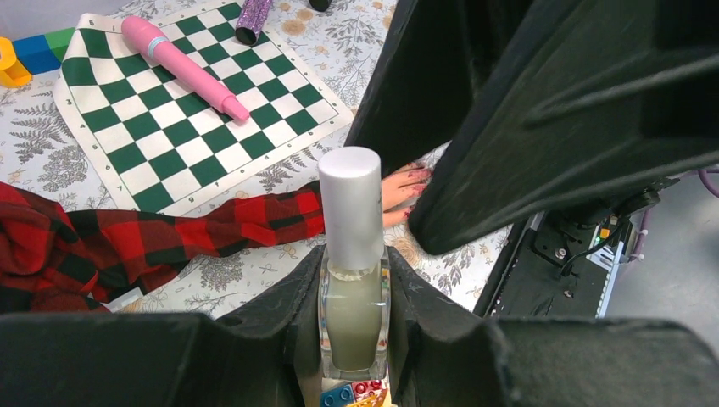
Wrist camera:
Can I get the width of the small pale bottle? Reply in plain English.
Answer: I'd estimate 20 millimetres.
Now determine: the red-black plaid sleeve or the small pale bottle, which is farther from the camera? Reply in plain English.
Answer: The red-black plaid sleeve is further.
